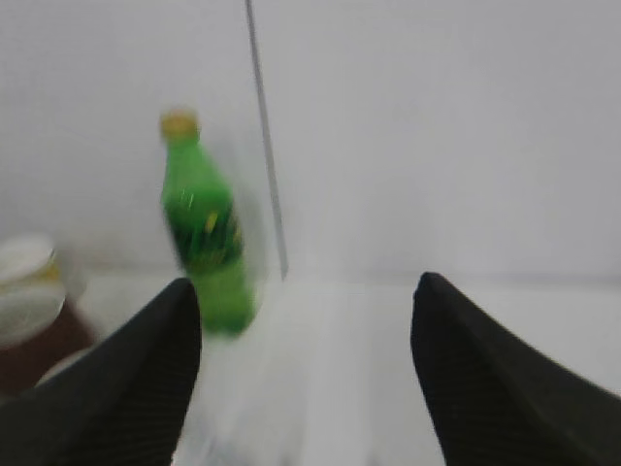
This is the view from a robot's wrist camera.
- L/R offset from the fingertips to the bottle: 0.080 m to the left
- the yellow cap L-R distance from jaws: 0.090 m to the left
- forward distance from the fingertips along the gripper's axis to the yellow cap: 0.253 m
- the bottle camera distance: 0.363 m
